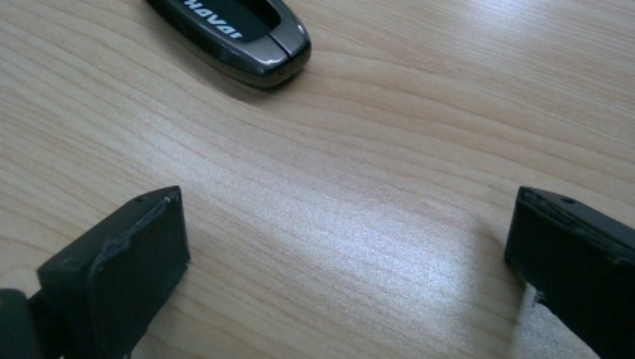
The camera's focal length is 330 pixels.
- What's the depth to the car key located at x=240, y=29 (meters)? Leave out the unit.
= 0.121
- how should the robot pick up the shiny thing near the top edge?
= grip it gently by its sides so it doesn't slip or get scratched, and avoid pressing any buttons.
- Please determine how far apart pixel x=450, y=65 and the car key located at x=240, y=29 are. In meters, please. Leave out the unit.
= 0.084
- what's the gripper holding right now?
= nothing, it's empty
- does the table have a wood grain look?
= yes, the surface has a light wood grain pattern.
